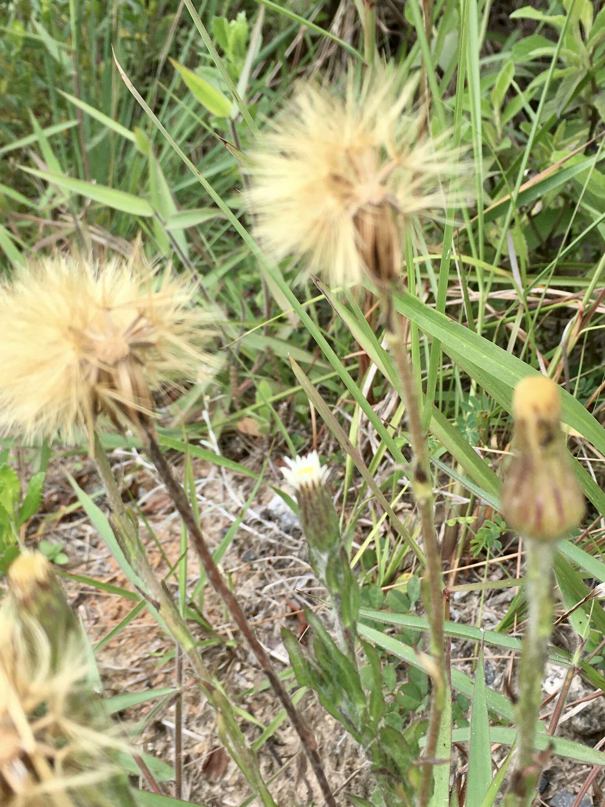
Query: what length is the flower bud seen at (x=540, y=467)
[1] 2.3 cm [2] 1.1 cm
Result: 1
